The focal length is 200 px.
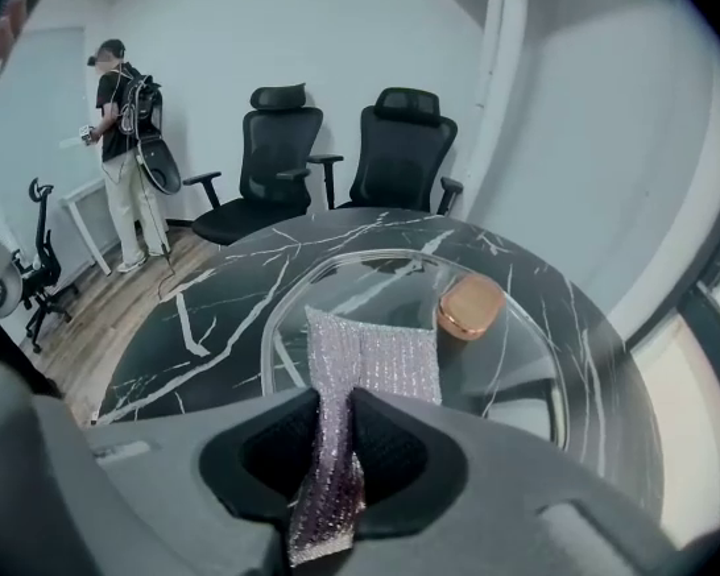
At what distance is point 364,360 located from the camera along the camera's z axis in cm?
11.8

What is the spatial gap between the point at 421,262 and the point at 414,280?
4.6 cm

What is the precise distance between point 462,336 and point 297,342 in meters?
0.128

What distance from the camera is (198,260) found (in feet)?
4.128

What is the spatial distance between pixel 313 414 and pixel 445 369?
0.407 ft

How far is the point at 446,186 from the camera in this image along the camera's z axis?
65.4 cm

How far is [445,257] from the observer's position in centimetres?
31.4

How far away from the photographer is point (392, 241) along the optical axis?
327 millimetres

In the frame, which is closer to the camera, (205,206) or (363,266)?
(363,266)

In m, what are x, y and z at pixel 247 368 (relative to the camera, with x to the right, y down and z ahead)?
(-0.089, 0.065, 0.137)

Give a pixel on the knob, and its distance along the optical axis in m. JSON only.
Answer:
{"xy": [471, 305], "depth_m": 0.124}

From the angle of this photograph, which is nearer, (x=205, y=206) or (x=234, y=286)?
(x=234, y=286)

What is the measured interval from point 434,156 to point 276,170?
910 mm

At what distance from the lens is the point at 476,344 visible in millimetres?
188

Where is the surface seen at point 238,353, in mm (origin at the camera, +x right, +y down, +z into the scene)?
(-102, 56, 144)

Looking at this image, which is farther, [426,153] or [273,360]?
[426,153]

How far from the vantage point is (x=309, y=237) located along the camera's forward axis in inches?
11.79

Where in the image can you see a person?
[111, 92]

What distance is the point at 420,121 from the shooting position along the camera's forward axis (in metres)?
0.860
